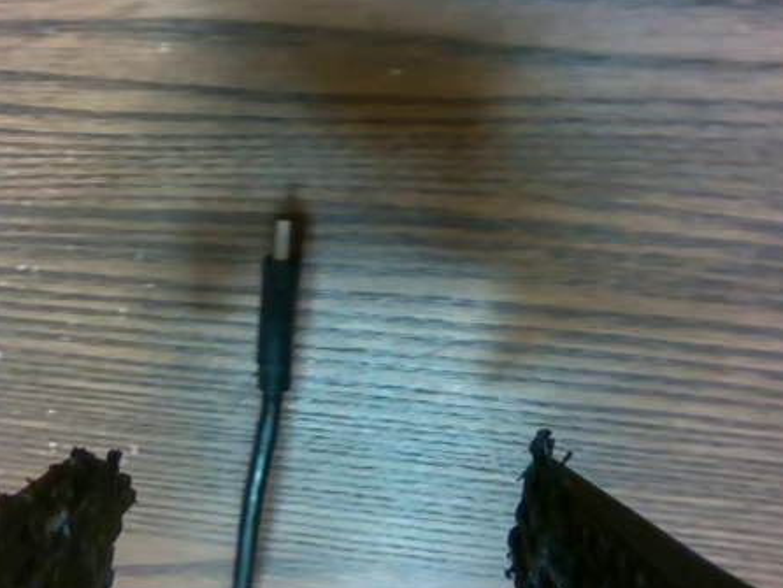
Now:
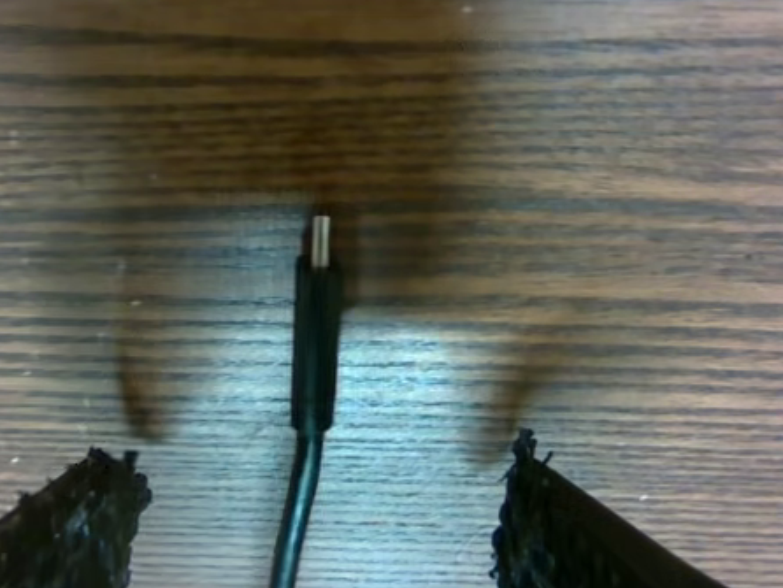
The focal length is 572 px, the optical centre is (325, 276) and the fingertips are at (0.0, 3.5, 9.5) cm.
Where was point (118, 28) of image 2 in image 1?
[145, 79]
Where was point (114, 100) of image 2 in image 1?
[141, 130]
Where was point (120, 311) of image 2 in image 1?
[138, 291]
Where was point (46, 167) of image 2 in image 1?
[91, 177]
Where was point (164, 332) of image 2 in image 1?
[171, 311]
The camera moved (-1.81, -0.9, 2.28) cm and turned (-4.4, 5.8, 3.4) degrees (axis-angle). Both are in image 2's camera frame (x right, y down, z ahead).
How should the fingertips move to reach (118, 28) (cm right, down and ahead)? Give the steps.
Match in image 1: (145, 79)
Lens distortion: small
Corrected for the turn = (145, 79) rotated by (4.4, -5.8, -3.4) degrees = (59, 33)
Parallax in x = 59 − 118 = -59 px
Pixels from centre = 59 − 325 = -266 px
Depth = (focal length × move right − pixels from centre × move ahead) ÷ parallax = (572 × (-1.81) − (-266) × 2.28) ÷ (-59) = (-1035.32 − (-606.48)) ÷ (-59) = -428.84 ÷ (-59) = 7.3 cm
Right of the camera = (x − centre x) × depth ÷ focal length = (118 − 325) × 7.3 ÷ 572 = -2.6 cm
Down from the camera = (y − centre y) × depth ÷ focal length = (28 − 276) × 7.3 ÷ 572 = -3.2 cm
From the fingertips = (right, down, depth) − fingertips = (-2.6, -3.2, 7.3) − (0.0, 3.5, 9.5) = (-2.6, -6.7, -2.2) cm
Would the fingertips close on that exact spot? no
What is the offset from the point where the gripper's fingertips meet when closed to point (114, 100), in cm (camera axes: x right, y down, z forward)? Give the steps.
Match in image 1: (141, 130)
Lens distortion: small
Corrected for the turn = (141, 130) rotated by (4.4, -5.8, -3.4) degrees = (59, 89)
Parallax in x = 59 − 114 = -55 px
Pixels from centre = 59 − 325 = -266 px
Depth = (focal length × move right − pixels from centre × move ahead) ÷ parallax = (572 × (-1.81) − (-266) × 2.28) ÷ (-55) = (-1035.32 − (-606.48)) ÷ (-55) = -428.84 ÷ (-55) = 7.8 cm
Right of the camera = (x − centre x) × depth ÷ focal length = (114 − 325) × 7.8 ÷ 572 = -2.9 cm
Down from the camera = (y − centre y) × depth ÷ focal length = (100 − 276) × 7.8 ÷ 572 = -2.4 cm
From the fingertips = (right, down, depth) − fingertips = (-2.9, -2.4, 7.8) − (0.0, 3.5, 9.5) = (-2.9, -5.9, -1.7) cm
Would the fingertips close on that exact spot? no
